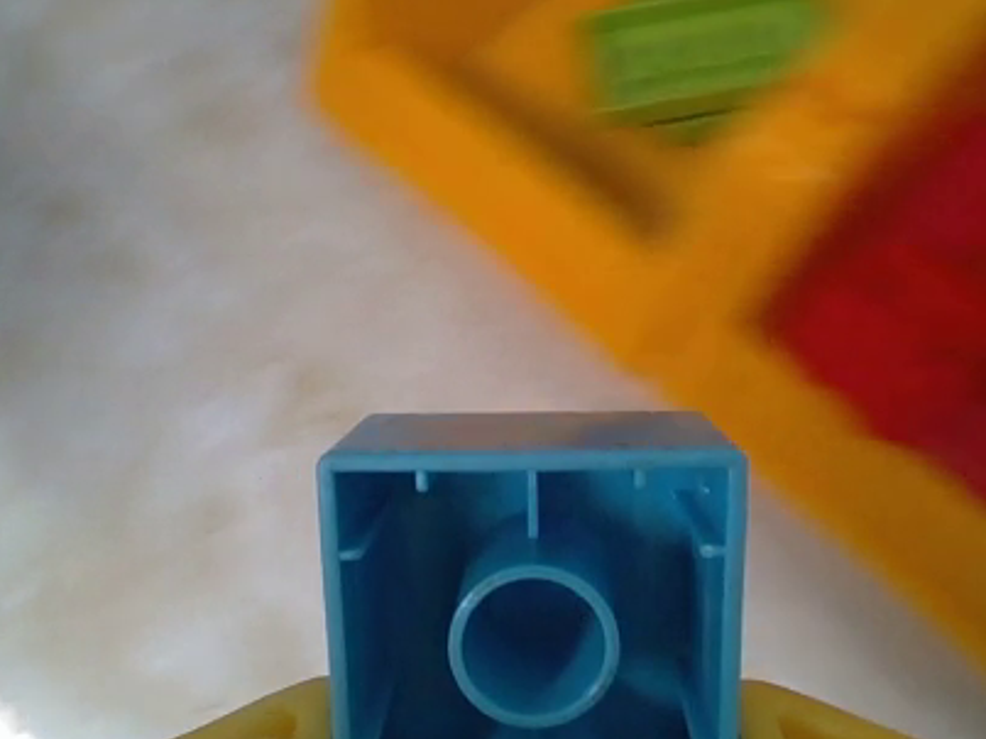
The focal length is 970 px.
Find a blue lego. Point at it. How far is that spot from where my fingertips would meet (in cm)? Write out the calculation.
Where the fingertips would meet: pixel (542, 736), depth ≈ 9.3 cm
Blue lego: pixel (532, 571), depth ≈ 7.8 cm
Forward = object depth - fingertip depth = 7.8 - 9.3 = -1.5 cm
Right of the fingertips ≈ -0.1 cm
Down from the fingertips ≈ -1.9 cm
Straight-line distance = √(forward² + right² + down²) = √((-1.5)² + (-0.1)² + (-1.9)²) = 2.4 cm
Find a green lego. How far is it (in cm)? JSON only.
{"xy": [696, 55], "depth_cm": 25.2}
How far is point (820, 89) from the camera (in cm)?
18.5
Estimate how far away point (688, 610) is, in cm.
8.7
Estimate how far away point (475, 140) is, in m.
0.228
